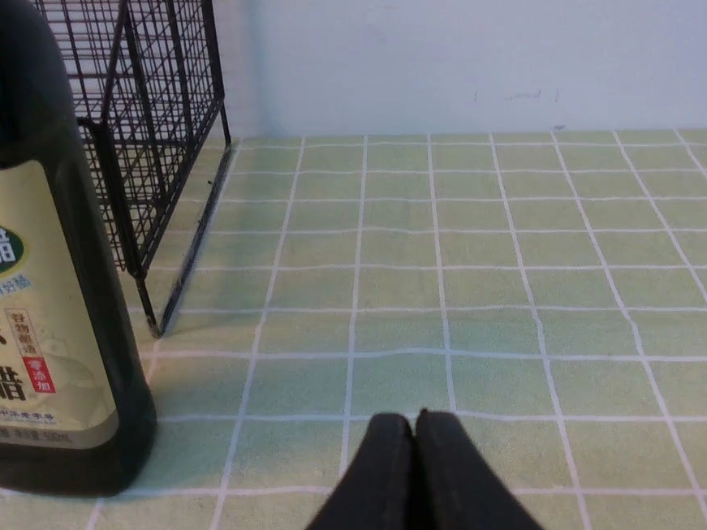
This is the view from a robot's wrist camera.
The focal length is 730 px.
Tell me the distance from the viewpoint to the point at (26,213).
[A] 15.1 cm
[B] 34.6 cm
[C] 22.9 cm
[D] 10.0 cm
C
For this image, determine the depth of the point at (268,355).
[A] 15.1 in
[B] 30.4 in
A
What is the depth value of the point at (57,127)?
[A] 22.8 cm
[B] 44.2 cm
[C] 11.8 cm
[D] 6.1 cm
A
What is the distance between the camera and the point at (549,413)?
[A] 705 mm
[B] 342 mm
B
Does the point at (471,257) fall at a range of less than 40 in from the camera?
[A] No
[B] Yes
B
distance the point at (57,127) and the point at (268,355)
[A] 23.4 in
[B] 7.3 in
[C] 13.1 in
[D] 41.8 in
B
